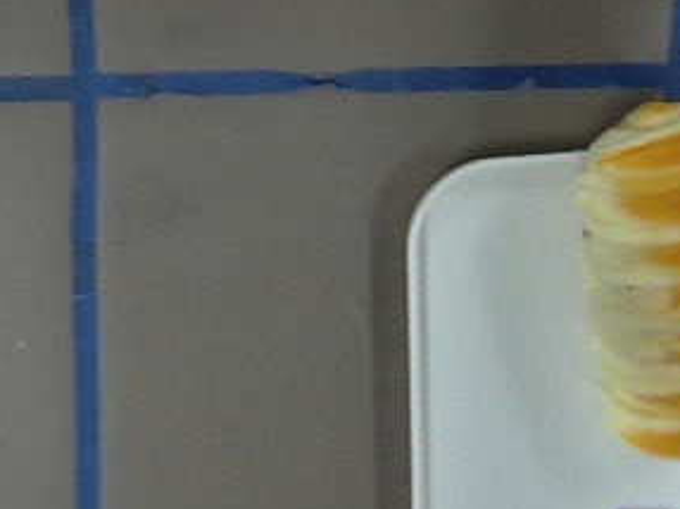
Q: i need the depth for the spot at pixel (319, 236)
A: roughly 17.7 inches
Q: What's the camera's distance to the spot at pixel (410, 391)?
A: roughly 18.7 inches
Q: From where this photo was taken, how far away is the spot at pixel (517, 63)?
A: roughly 17.5 inches
